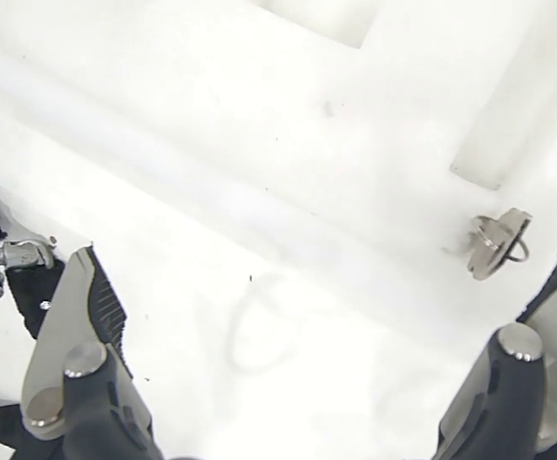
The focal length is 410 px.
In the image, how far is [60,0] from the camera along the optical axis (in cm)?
16.4

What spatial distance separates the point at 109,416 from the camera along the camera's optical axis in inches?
3.00

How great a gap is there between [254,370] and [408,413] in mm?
88

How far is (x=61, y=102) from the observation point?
0.219 metres

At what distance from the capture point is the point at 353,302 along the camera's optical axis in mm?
199

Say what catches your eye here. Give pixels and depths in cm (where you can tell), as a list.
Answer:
- nearby pocket (549, 51): 11.5 cm
- ring (522, 244)

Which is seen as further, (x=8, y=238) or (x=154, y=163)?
(x=8, y=238)

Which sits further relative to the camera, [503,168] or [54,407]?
[503,168]

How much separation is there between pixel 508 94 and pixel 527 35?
0.019m

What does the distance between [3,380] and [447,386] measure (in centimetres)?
32.2

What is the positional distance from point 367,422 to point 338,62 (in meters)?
0.186

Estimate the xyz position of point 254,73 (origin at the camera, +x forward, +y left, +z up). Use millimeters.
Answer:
(147, 10, 57)

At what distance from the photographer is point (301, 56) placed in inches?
5.54

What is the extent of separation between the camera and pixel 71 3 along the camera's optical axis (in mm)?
163

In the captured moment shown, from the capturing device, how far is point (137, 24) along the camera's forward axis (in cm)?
15.6

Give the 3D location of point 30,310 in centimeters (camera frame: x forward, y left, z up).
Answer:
(25.5, 15.2, -4.9)

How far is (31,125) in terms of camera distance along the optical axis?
23.0 centimetres

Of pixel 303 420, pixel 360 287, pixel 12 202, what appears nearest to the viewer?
pixel 360 287
